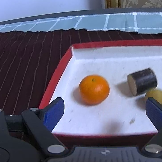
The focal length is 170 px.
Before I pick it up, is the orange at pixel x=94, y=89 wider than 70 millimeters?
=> no
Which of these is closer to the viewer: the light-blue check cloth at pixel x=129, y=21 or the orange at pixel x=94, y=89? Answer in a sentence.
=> For the light-blue check cloth at pixel x=129, y=21 versus the orange at pixel x=94, y=89, closer to the camera is the orange.
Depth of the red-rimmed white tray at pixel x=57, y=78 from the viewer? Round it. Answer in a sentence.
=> The red-rimmed white tray at pixel x=57, y=78 is at a depth of 24 centimeters.
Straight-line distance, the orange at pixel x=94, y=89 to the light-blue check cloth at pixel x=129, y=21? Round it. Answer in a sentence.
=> distance from the orange at pixel x=94, y=89 to the light-blue check cloth at pixel x=129, y=21 is roughly 32 centimeters
